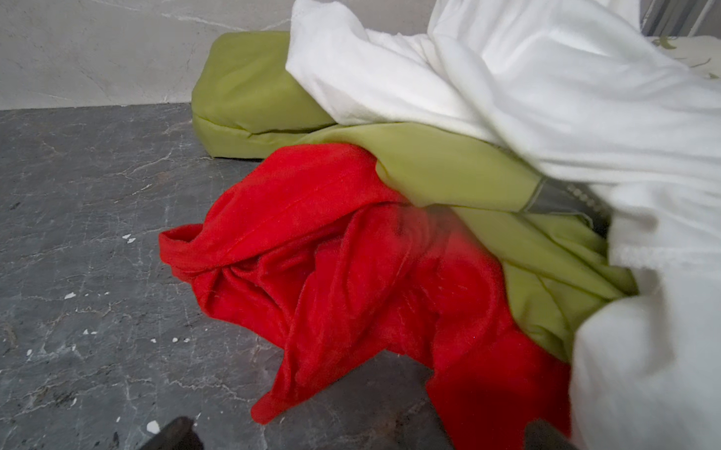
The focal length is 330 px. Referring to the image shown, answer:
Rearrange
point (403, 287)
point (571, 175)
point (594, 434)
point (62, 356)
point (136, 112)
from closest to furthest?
point (594, 434) < point (571, 175) < point (403, 287) < point (62, 356) < point (136, 112)

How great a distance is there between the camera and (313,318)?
0.156 meters

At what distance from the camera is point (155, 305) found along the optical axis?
0.709ft

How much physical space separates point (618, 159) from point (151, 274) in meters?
0.271

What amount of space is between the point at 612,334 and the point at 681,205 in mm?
46

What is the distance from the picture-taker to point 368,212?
15.3cm

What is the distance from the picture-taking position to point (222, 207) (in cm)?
15.4

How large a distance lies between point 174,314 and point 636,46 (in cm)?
29.1

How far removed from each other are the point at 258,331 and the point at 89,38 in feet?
1.390

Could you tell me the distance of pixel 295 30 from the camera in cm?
21.5

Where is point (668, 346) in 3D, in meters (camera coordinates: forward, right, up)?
(0.095, 0.090, -0.034)

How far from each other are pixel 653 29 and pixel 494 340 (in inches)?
16.34

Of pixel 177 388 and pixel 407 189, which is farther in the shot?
pixel 177 388

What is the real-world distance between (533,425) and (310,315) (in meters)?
0.101

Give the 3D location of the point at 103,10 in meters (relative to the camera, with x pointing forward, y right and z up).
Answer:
(0.381, -0.283, 0.221)

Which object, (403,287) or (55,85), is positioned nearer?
(403,287)

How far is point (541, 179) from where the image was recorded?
0.446 feet

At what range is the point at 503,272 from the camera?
0.143 metres

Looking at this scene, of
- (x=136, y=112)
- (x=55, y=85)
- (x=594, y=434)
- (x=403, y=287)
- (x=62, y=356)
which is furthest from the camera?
(x=55, y=85)

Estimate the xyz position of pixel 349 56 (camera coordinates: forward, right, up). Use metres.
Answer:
(0.194, -0.007, 0.089)

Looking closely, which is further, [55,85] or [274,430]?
[55,85]

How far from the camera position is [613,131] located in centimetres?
13.7

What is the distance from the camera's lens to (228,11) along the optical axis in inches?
14.86
